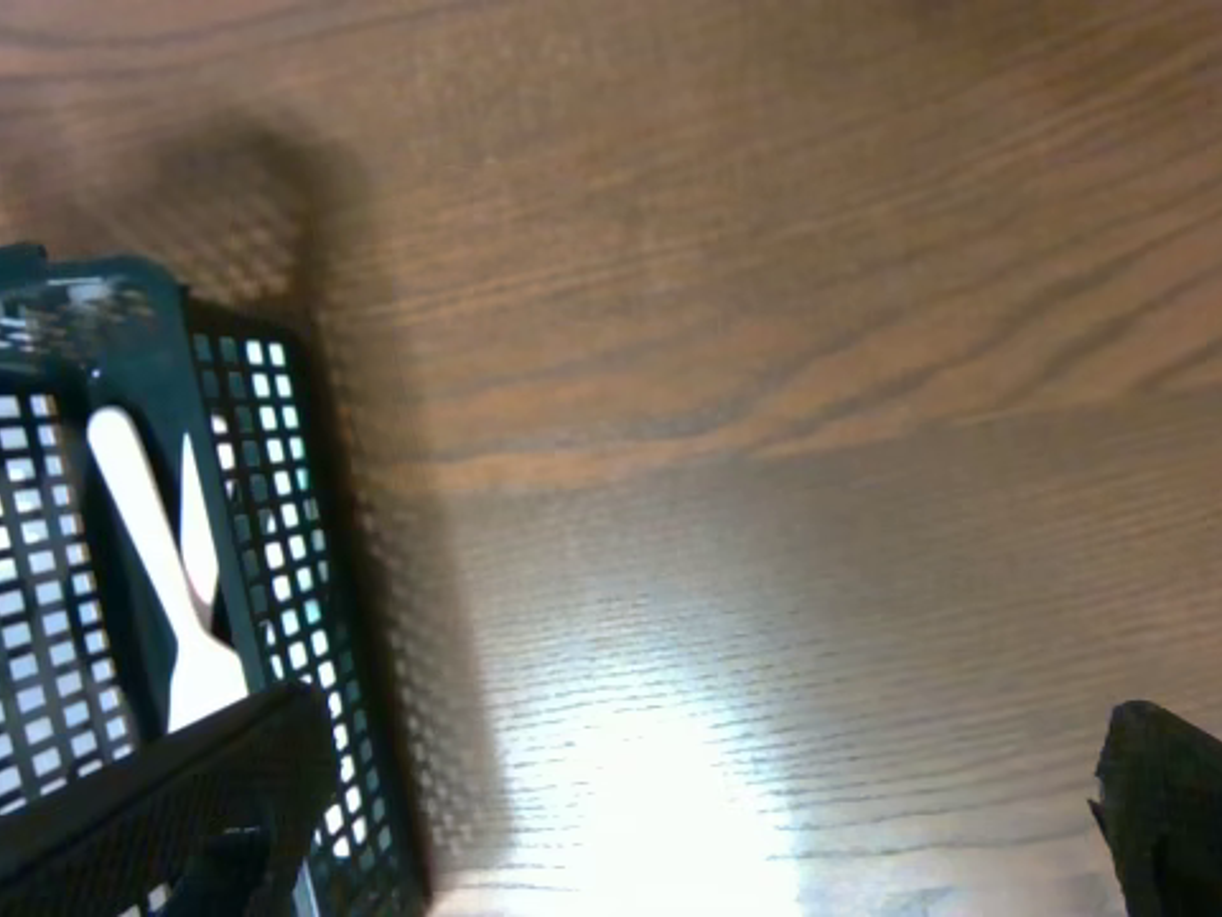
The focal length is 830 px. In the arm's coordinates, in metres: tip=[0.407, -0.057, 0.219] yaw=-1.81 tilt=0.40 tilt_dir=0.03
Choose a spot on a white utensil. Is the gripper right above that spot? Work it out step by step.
White utensil: pixel (204, 683)
Where the gripper would land: (777, 518)
Gap right in the picture ~ -0.233 m
Gap up in the picture ~ -0.072 m
Picture right, in the arm's axes = (cos(yaw), sin(yaw)) = (cos(-1.81), sin(-1.81)) = (-0.237, -0.972)
Picture up, in the arm's axes = (-sin(yaw), cos(yaw)) = (0.972, -0.237)
Move = gap right * picture right + gap up * picture up = -0.233 * (-0.237, -0.972) + (-0.072) * (0.972, -0.237) = (-0.015, 0.244) m
Target = tip + move = (0.407, -0.057) + (-0.015, 0.244) = (0.392, 0.187) m
Distance to move = sqrt((-0.015)**2 + 0.244**2) = 0.244 m
Lined up (within 0.02 m)? 0.244 >= 0.02, so no
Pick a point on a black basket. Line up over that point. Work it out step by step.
Black basket: pixel (42, 342)
Where the gripper would land: (777, 518)
Gap right in the picture ~ -0.271 m
Gap up in the picture ~ 0.065 m
Picture right, in the arm's axes = (cos(yaw), sin(yaw)) = (cos(-1.81), sin(-1.81)) = (-0.237, -0.972)
Picture up, in the arm's axes = (-sin(yaw), cos(yaw)) = (0.972, -0.237)
Move = gap right * picture right + gap up * picture up = -0.271 * (-0.237, -0.972) + 0.065 * (0.972, -0.237) = (0.127, 0.248) m
Target = tip + move = (0.407, -0.057) + (0.127, 0.248) = (0.534, 0.191) m
Distance to move = sqrt(0.127**2 + 0.248**2) = 0.279 m
Already lined up (within 0.02 m)? 0.279 >= 0.02, so no
